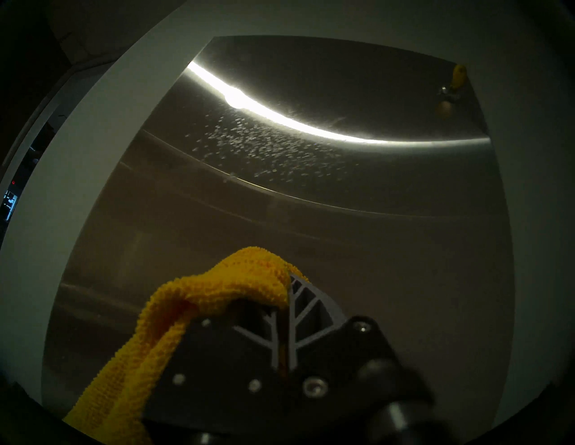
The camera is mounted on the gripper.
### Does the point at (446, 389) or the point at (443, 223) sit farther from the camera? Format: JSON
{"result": "point at (443, 223)"}

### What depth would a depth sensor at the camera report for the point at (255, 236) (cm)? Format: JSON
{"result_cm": 13.2}

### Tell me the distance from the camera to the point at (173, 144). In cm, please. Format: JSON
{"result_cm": 16.9}

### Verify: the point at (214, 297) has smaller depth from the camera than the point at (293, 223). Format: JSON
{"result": true}

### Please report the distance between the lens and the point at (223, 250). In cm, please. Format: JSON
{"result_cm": 13.0}

